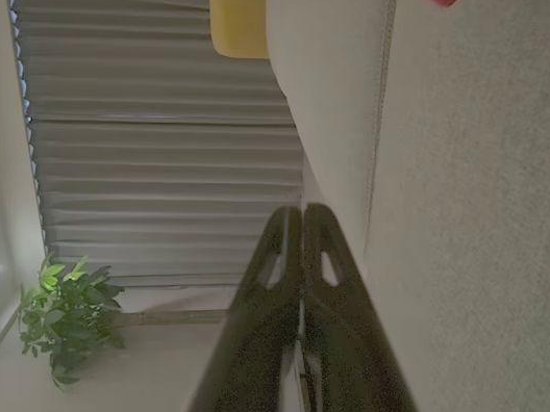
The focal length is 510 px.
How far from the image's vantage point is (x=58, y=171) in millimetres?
3926

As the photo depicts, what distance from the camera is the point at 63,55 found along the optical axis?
11.847 ft

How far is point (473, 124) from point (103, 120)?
151.76 inches

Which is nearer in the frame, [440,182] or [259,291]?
[259,291]

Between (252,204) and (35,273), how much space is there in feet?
5.832

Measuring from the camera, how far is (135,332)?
3.753 m

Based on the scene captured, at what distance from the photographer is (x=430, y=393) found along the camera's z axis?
28.0 centimetres

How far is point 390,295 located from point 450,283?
0.101 meters

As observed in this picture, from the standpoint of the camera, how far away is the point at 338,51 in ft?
2.197

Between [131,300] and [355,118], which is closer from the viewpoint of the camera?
[355,118]

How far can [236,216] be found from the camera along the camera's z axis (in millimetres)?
4171

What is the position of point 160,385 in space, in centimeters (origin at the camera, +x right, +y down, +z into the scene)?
(-71.4, 112.7, 331.1)

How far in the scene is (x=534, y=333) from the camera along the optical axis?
0.188 meters

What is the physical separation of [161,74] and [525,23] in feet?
12.213

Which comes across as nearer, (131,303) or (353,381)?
(353,381)

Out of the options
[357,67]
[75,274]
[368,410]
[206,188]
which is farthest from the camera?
[206,188]

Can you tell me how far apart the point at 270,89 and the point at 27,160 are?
72.15 inches

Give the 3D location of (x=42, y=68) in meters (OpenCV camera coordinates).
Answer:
(-1.638, -0.974, 3.632)

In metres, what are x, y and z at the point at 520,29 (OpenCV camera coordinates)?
(0.096, -0.069, 0.194)

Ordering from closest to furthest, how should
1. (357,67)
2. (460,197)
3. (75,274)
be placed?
(460,197) < (357,67) < (75,274)

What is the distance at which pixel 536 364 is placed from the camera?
0.188 m

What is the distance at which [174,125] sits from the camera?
12.612 feet

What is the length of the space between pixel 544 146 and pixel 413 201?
134 millimetres
